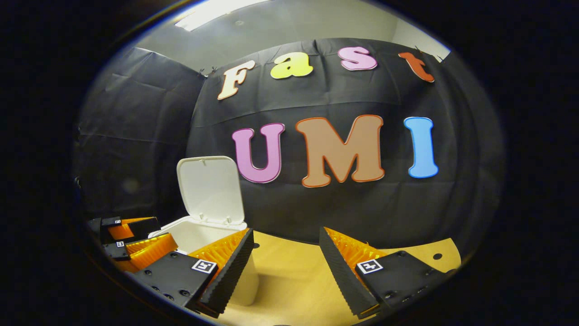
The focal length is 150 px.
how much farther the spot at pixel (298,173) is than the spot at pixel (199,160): 30 cm.
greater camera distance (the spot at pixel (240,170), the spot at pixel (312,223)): The spot at pixel (240,170).
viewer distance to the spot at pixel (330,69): 53 cm.
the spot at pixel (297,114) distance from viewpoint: 62 cm.
